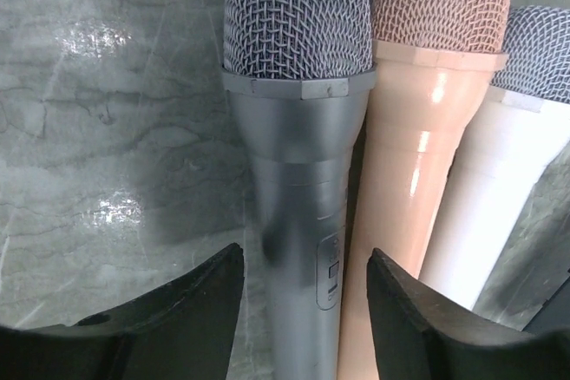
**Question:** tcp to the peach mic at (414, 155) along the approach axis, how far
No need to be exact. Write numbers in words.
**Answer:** Eighteen millimetres

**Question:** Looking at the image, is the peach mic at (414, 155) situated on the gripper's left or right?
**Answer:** Right

